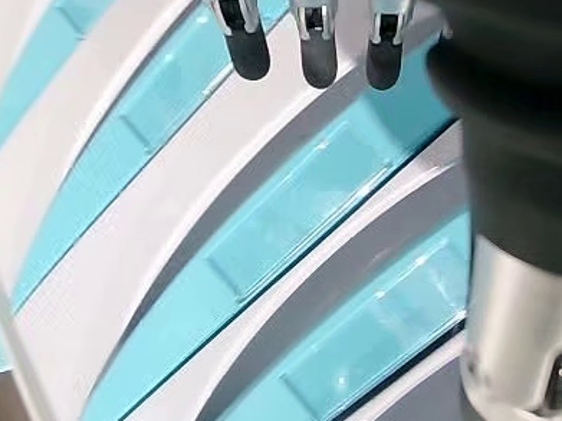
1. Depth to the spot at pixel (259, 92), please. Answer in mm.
The camera is 234 millimetres from the spot at pixel (259, 92).
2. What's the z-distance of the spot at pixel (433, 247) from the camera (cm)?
Close to 17.9 centimetres.
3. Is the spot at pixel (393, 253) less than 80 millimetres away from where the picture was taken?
no
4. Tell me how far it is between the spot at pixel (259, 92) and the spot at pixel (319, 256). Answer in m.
0.094 metres or so.
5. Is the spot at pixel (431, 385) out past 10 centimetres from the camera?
yes
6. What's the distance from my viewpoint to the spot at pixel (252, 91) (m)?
0.237 metres or so.
